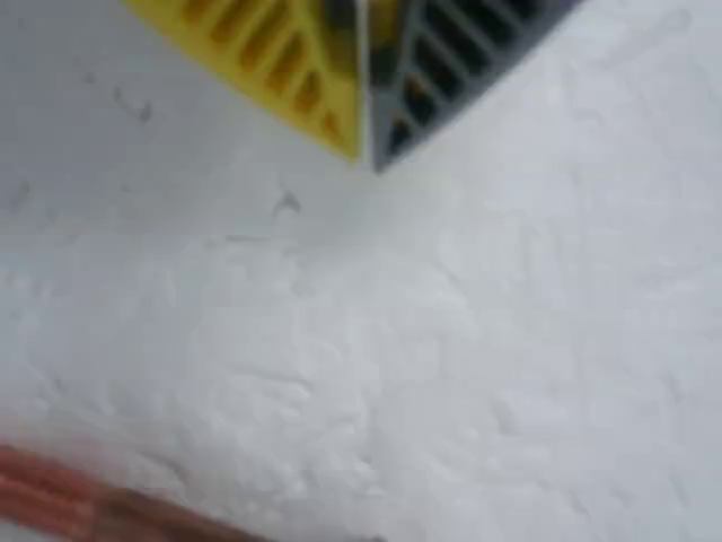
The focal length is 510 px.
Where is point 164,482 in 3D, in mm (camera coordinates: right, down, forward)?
(-54, 64, 152)

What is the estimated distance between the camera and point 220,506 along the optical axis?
5.87 inches

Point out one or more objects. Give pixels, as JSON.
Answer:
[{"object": "bolt shaft", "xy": [91, 507]}]

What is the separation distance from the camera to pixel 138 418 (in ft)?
0.517

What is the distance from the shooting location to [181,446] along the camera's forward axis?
15.5 centimetres

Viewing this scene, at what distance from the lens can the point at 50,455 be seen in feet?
0.512

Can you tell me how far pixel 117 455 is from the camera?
155 mm

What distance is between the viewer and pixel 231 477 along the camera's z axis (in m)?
0.151

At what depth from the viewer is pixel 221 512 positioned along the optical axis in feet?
0.487

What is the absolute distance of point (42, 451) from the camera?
6.16 inches
